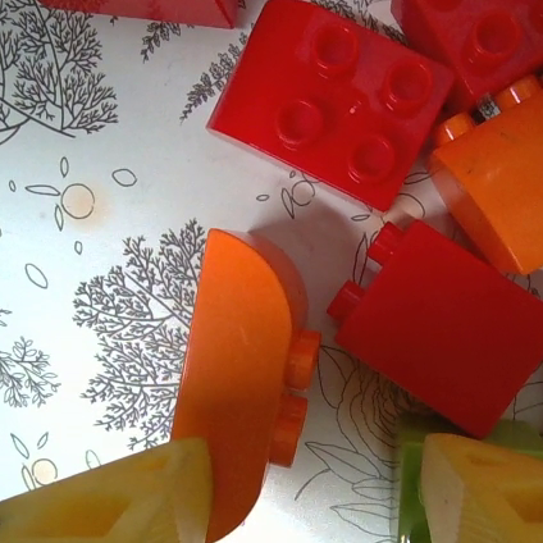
1. If a person has spotted the light green brick located at (410, 512), is looking leftward in the picture the right advice for finding the curved orange brick located at (237, 372)?
yes
2. Sweeping the gripper from the image's right edge toward its left edge, which object does it meet first, the light green brick located at (410, 512) or the curved orange brick located at (237, 372)?
the light green brick
3. With a dark bar growing down from the image's top, would the curved orange brick located at (237, 372) stay uncovered longer than the light green brick located at (410, 512)?
no
